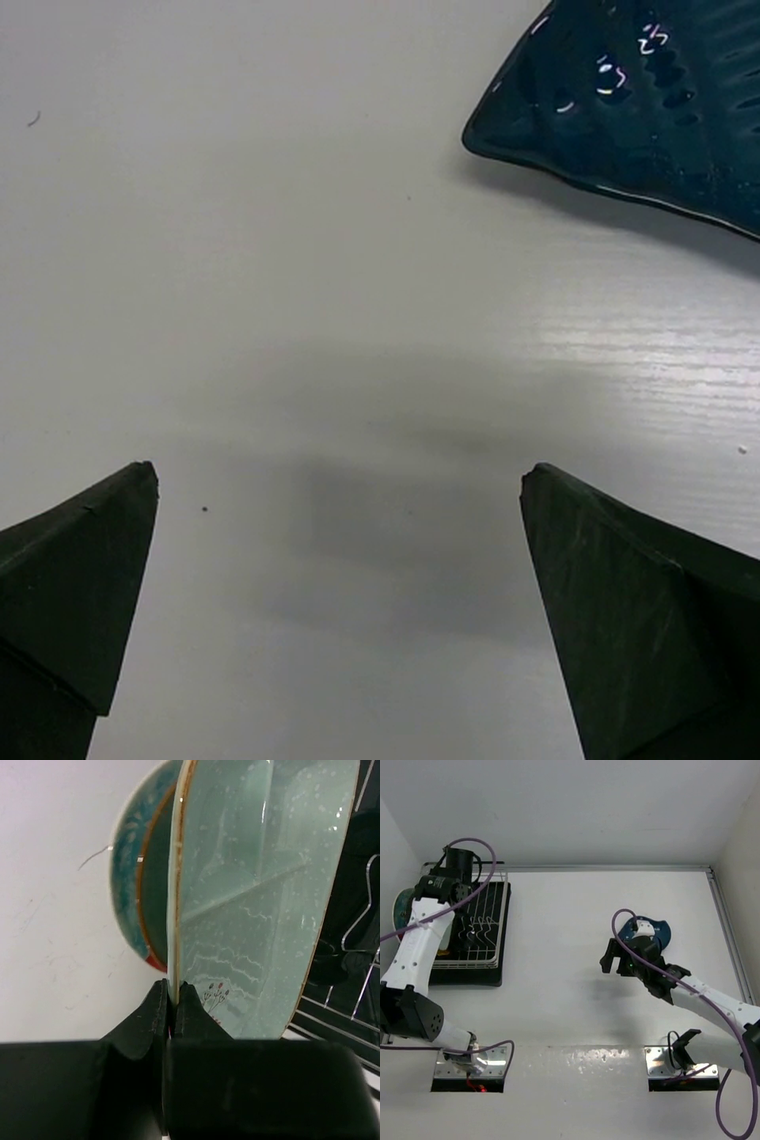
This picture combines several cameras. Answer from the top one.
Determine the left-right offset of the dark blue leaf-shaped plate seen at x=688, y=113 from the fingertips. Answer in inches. 4.5 to the right
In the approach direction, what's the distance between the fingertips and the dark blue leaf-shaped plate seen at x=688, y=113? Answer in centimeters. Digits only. 11.7
